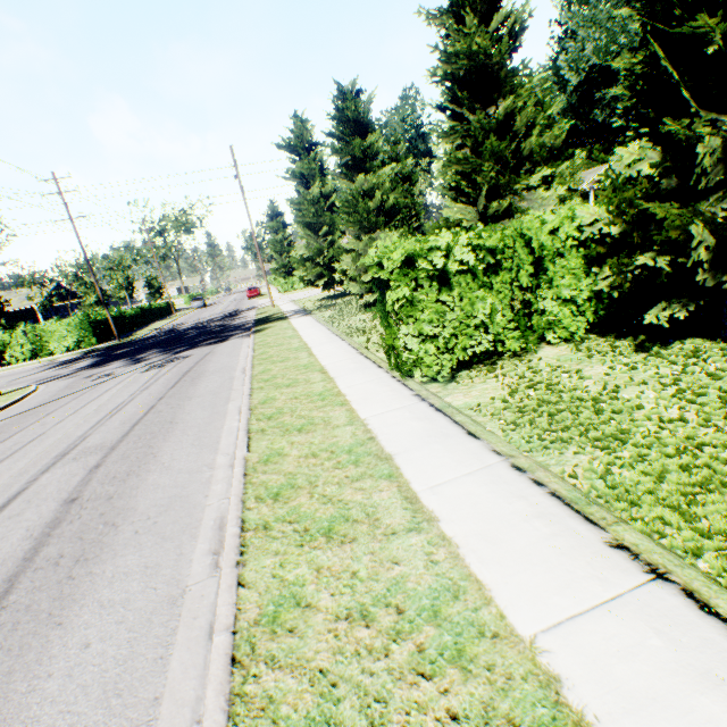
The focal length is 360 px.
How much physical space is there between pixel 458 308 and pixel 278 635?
5668mm

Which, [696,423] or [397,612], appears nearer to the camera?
[397,612]

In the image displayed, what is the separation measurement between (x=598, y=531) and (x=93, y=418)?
1128 cm

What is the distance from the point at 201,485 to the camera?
5.31 m

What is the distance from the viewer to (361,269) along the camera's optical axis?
1734 centimetres

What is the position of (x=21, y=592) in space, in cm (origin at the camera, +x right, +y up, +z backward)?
(-368, -246, -390)

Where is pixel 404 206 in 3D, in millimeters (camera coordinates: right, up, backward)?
(3871, 14689, -33938)

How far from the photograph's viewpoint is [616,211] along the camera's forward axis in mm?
5980

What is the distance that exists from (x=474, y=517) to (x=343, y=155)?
53.9 feet

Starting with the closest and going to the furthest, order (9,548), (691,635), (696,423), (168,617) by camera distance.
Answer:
(691,635), (168,617), (696,423), (9,548)

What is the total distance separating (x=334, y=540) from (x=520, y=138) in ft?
47.1

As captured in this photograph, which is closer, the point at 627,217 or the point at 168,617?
the point at 168,617

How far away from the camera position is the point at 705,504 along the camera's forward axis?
3.25 m

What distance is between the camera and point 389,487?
4.21m

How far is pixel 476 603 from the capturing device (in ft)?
8.82

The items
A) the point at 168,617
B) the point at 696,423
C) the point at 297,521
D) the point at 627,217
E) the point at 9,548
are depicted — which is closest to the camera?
the point at 168,617

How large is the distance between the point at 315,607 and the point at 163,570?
1.94 metres

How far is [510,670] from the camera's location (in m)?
2.24

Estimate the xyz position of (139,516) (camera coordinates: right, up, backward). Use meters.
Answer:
(-3.00, -2.04, -4.86)

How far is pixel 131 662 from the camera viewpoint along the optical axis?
2.91m

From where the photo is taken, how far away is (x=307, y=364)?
10312 mm

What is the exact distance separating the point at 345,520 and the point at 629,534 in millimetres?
2530

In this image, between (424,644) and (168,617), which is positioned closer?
(424,644)
